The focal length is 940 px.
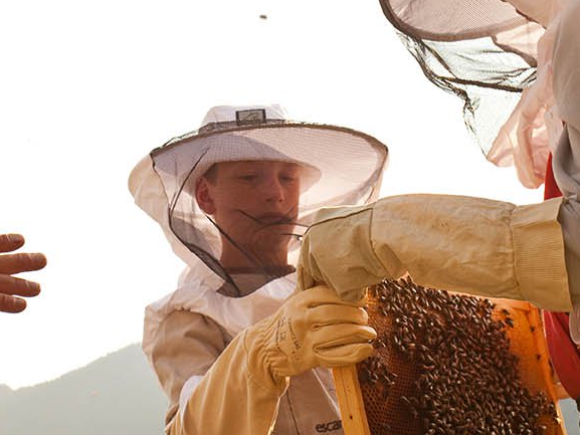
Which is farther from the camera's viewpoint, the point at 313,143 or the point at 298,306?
the point at 313,143

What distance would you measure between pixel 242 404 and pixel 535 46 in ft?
4.89

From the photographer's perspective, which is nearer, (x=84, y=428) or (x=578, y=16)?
(x=578, y=16)

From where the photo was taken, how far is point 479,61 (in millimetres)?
3205

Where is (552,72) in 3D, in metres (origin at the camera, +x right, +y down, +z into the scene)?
(0.65, -0.36, 2.45)

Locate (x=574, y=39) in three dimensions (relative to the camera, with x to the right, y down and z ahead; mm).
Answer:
(670, -421, 2352)

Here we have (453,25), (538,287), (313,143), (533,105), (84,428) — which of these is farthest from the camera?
(84,428)

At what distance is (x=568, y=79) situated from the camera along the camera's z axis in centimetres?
233

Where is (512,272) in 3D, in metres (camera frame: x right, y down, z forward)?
(0.51, 0.13, 2.24)

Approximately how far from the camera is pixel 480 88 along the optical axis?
10.7 feet

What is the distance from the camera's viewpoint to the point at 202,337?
3479mm

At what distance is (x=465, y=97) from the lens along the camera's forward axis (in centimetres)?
332

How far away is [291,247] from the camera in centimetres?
384

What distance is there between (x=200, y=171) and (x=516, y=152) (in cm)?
128

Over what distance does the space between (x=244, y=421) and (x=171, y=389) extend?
47 centimetres

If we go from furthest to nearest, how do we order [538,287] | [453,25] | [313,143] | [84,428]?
[84,428] → [313,143] → [453,25] → [538,287]

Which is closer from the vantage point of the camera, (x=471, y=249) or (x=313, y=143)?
(x=471, y=249)

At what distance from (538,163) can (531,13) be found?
0.50m

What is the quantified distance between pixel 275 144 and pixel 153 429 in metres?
47.4

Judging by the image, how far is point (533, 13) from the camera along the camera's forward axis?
2.71 metres

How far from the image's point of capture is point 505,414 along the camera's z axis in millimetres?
3085

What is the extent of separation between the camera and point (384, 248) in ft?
8.12

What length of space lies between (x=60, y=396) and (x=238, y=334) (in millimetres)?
57133
